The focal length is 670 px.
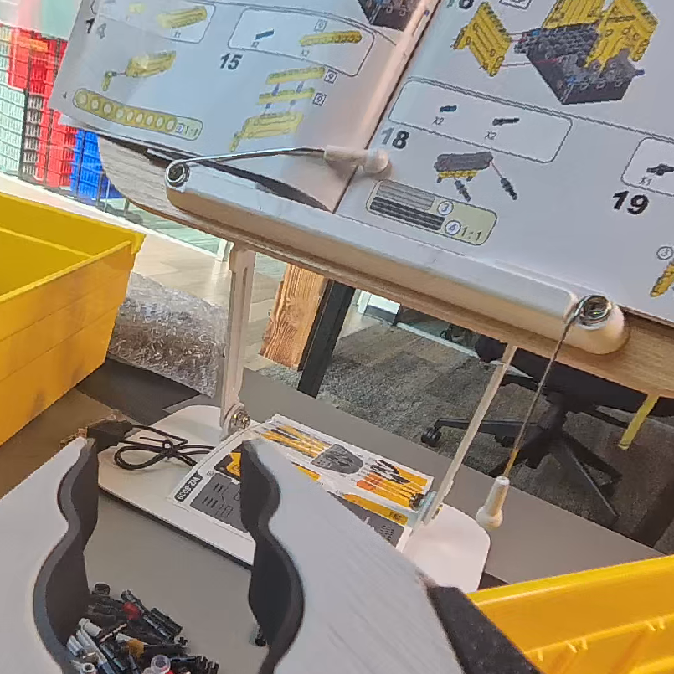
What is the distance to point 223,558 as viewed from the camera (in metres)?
0.333

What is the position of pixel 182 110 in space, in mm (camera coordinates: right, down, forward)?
(-80, -105, 358)

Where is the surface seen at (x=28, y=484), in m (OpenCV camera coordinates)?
(-0.052, 0.024, 0.104)

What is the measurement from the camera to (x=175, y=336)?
54.5cm

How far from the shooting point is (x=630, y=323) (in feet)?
0.999

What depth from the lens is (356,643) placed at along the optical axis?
0.081 meters

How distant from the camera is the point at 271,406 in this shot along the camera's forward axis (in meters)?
0.555

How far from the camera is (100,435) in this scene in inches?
15.18

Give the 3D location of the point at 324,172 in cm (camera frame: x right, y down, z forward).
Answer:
(-1.1, -6.6, 32.9)

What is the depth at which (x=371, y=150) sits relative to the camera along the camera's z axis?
328 mm

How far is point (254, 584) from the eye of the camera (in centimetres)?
10.3

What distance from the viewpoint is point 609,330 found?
29.0cm
